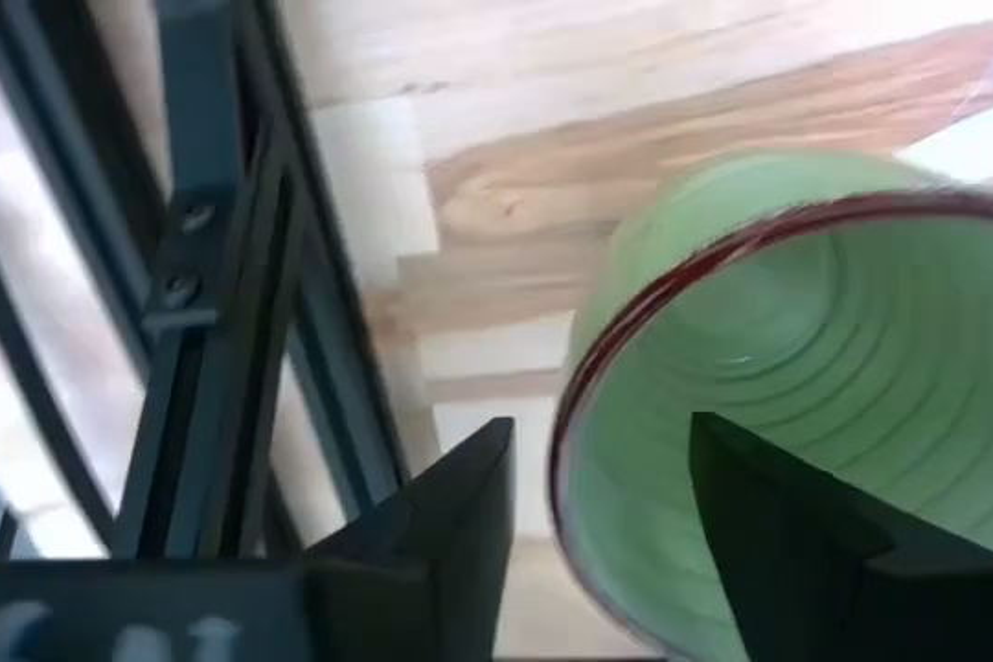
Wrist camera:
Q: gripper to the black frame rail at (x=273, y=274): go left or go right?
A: Left
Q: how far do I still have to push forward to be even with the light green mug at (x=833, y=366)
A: 1.3 inches
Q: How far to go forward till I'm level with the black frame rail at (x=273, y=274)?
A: 2.1 inches
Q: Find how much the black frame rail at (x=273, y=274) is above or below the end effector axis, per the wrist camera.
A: 0.7 inches up
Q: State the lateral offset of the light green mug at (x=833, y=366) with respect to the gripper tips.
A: 2.3 inches right
